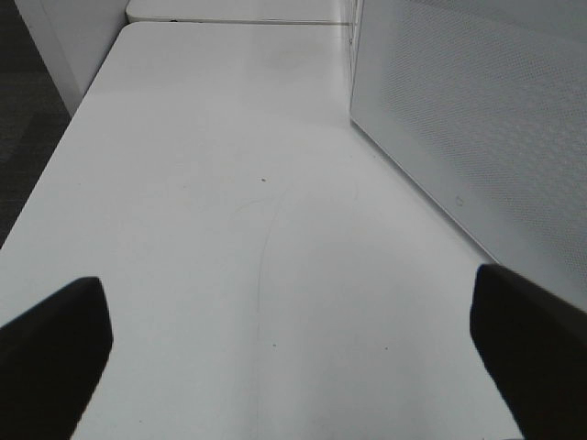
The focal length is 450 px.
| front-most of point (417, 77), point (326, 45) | point (417, 77) |
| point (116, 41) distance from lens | 67.9cm |
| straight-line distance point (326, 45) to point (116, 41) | 31.3cm |
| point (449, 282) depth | 41.2cm |
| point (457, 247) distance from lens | 43.7cm |
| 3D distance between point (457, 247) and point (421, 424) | 16.9cm |
